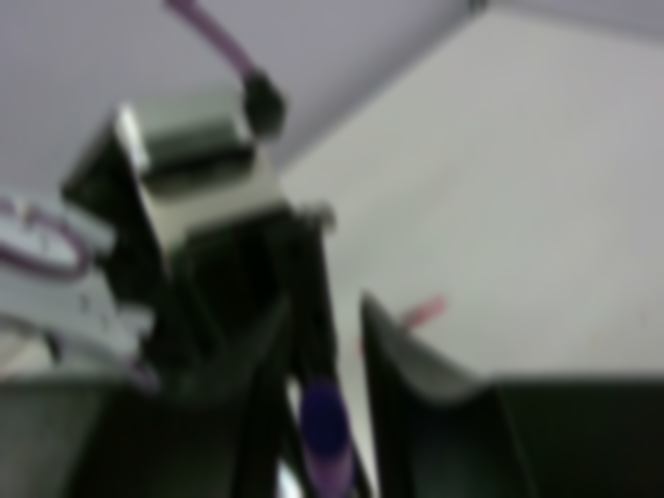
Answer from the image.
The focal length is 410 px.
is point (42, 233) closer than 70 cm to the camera Yep
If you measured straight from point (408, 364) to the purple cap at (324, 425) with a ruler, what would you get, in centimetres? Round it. 5 cm
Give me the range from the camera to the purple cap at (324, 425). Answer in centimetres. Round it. 13 cm
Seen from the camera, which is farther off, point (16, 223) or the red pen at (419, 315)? The red pen at (419, 315)
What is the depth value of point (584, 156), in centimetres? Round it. 51 cm
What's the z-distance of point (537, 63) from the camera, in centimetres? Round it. 63 cm
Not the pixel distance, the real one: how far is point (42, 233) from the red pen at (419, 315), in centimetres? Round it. 37 cm
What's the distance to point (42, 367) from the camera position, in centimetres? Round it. 69 cm
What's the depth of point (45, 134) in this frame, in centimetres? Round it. 56 cm
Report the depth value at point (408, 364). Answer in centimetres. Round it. 9 cm
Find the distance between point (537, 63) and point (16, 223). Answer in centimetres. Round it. 70 cm
